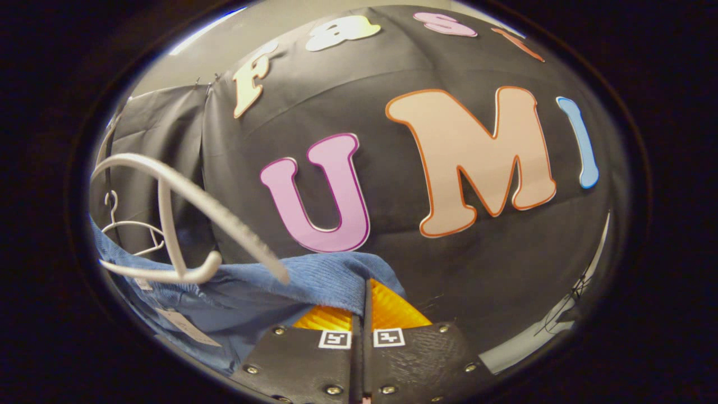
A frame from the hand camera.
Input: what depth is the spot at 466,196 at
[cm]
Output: That's 28.5 cm.
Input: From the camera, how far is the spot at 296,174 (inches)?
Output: 15.6 in or so.
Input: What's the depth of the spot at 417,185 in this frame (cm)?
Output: I'd estimate 31.4 cm.
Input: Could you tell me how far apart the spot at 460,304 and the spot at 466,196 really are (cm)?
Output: I'd say 30.7 cm.
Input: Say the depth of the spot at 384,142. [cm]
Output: The camera is 31.6 cm from the spot at 384,142.
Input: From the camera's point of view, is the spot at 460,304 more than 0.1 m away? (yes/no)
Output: Yes.
